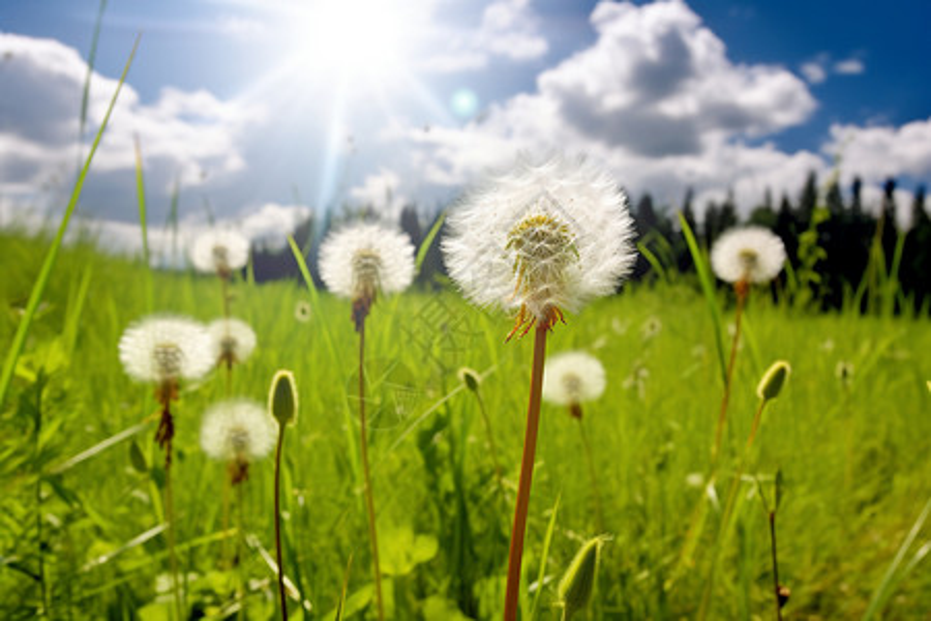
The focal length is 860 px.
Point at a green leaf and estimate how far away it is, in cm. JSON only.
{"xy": [406, 549], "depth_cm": 35.1}
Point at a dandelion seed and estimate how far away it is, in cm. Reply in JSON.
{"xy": [541, 241], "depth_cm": 23.2}
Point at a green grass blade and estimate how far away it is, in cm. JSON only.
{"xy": [706, 290], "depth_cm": 37.8}
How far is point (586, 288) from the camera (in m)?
0.224
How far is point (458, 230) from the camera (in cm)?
24.1
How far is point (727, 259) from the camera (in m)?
0.528
